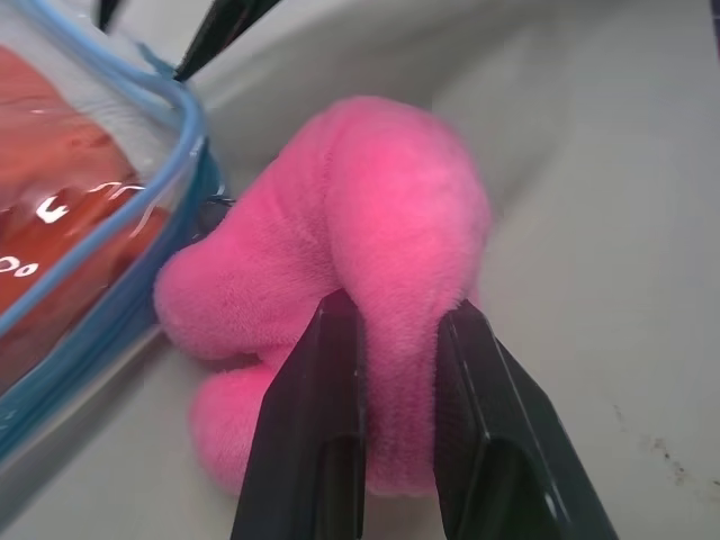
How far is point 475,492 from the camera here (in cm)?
6.2

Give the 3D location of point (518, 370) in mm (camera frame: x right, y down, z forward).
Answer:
(24, 15, 67)

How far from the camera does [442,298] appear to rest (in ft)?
0.247

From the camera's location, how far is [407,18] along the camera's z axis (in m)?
0.216

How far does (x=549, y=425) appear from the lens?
0.201ft

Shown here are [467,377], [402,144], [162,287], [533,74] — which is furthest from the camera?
[533,74]

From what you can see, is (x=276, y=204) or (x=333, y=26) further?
(x=333, y=26)

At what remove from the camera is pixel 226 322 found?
11.4cm

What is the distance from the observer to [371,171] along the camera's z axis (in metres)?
0.087

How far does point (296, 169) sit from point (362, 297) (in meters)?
0.041

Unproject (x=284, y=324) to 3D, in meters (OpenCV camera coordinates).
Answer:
(-0.018, 0.013, 0.108)

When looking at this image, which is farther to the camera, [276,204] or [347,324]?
[276,204]

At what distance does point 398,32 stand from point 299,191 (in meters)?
0.152

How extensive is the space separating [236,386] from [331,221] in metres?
0.053

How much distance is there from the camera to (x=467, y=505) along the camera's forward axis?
64 mm

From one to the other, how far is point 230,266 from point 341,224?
0.039 metres

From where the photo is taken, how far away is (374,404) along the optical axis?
0.240 feet

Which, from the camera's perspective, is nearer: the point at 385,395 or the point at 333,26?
the point at 385,395

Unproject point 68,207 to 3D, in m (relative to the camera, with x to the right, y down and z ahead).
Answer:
(-0.092, -0.020, 0.138)

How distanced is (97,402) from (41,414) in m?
0.017

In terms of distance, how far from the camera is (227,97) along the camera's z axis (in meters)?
0.199

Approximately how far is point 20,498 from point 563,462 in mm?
163

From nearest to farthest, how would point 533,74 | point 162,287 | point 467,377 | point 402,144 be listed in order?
point 467,377 → point 402,144 → point 162,287 → point 533,74
